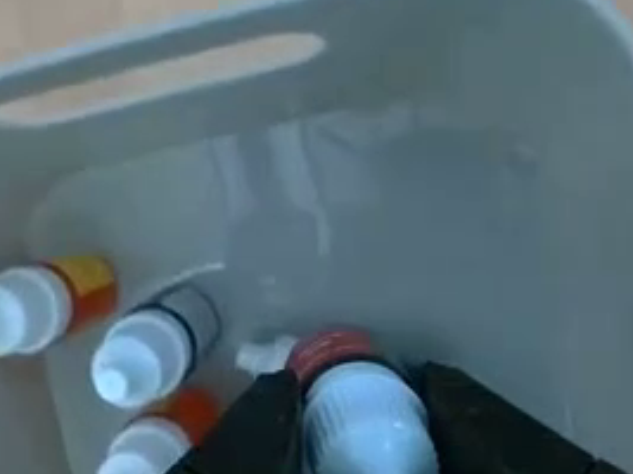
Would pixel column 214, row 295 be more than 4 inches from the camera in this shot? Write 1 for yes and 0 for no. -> 1
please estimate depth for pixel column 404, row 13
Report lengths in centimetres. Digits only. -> 11.0
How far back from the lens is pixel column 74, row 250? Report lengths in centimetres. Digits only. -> 17.7
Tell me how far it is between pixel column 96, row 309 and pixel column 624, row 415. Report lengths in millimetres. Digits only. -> 114
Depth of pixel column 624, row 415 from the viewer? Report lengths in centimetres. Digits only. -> 16.1
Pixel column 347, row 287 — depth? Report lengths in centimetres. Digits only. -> 16.8
